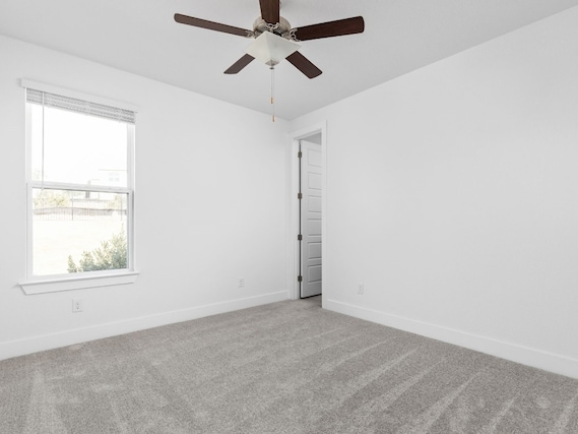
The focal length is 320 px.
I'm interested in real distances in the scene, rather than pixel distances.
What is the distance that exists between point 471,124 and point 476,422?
7.53 ft

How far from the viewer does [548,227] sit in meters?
2.32

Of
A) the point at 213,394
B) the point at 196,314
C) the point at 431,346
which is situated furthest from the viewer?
the point at 196,314

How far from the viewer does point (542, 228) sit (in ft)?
7.69

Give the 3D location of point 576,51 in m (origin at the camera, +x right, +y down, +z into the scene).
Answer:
(2.06, -1.19, 2.19)

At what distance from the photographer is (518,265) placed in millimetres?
2468

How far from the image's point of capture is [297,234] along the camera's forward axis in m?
4.68

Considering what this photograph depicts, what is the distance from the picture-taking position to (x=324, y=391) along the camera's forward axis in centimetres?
208

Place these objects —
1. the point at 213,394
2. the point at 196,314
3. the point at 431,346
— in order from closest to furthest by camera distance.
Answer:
the point at 213,394 < the point at 431,346 < the point at 196,314

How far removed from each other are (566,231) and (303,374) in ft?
7.19

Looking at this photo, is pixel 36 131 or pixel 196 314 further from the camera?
pixel 196 314

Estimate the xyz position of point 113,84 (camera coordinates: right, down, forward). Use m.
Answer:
(-1.75, -1.32, 3.24)

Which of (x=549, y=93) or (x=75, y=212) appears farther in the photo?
(x=75, y=212)

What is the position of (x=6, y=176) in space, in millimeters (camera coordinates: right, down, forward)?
(-2346, -339, 2741)

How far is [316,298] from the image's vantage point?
15.7 feet

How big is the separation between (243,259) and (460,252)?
259cm

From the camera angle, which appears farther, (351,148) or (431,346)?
(351,148)

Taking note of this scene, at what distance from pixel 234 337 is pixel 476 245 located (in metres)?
2.40

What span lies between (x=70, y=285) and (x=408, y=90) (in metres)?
3.78

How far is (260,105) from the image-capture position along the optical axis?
4.14m

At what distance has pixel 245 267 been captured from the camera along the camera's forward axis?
4246mm

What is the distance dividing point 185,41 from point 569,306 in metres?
3.64

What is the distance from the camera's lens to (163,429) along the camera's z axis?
5.70 feet
